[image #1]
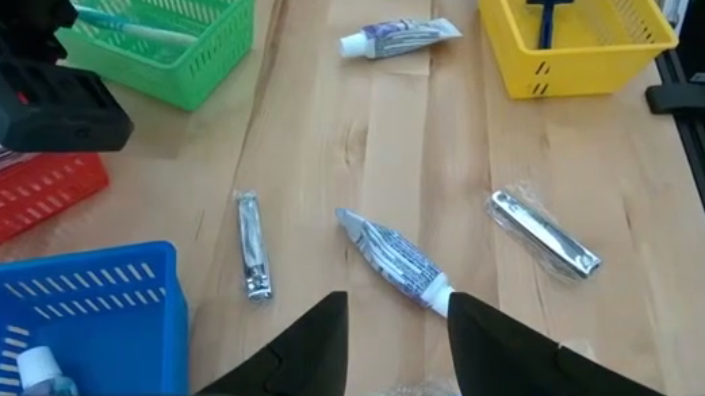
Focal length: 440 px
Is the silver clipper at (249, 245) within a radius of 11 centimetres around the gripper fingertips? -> No.
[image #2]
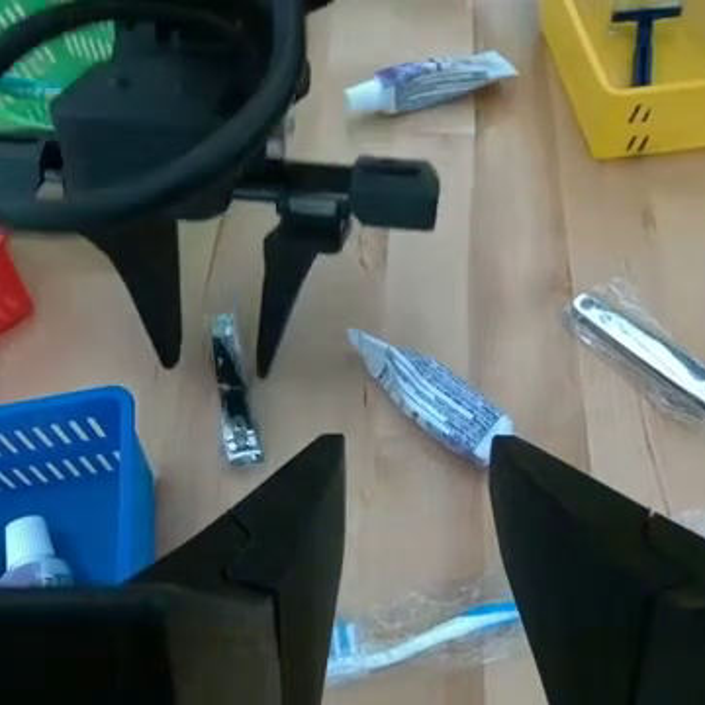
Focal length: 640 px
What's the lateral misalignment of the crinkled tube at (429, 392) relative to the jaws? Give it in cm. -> right by 1.7
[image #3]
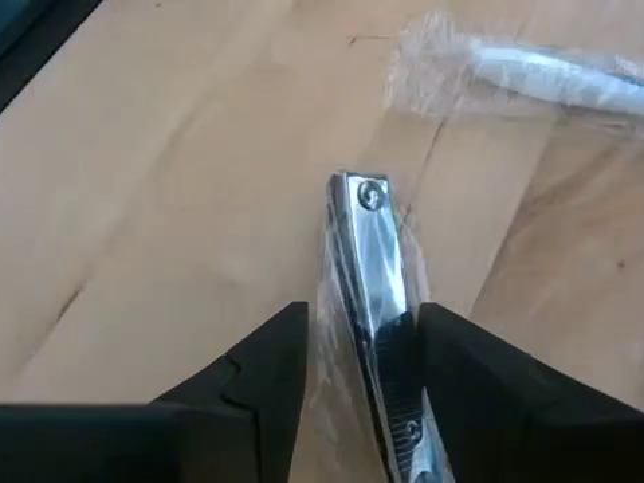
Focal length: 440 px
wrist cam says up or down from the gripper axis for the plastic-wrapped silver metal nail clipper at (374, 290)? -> up
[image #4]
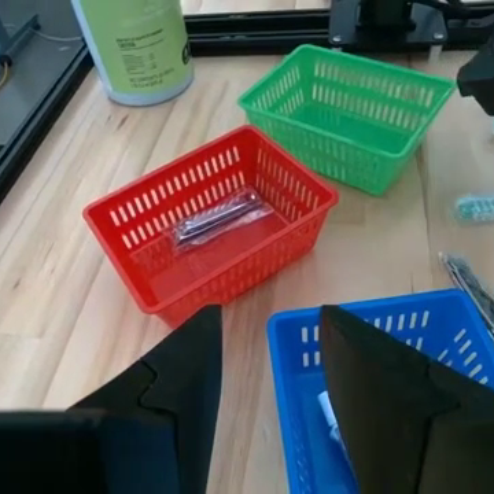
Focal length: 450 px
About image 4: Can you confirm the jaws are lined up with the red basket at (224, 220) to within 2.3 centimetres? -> No.
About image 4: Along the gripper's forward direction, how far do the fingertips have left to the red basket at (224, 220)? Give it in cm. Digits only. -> 25.4
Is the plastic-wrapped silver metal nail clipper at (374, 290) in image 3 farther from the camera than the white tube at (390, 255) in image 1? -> No.
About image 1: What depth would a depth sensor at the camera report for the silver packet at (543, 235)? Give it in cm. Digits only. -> 28.4
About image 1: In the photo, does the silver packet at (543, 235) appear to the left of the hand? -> No.
